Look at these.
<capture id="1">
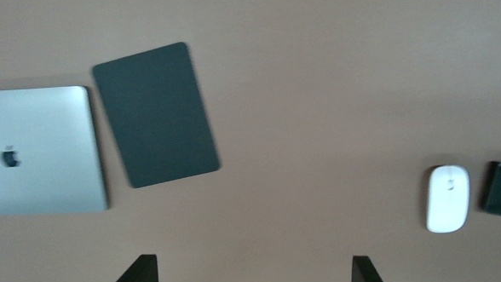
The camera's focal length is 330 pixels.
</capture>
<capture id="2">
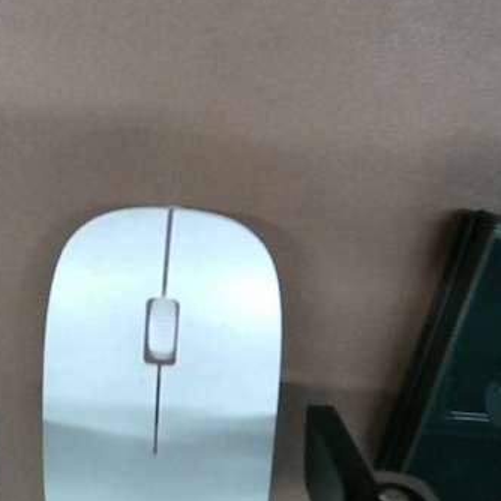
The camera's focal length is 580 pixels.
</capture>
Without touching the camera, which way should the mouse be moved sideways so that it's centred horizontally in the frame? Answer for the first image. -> left
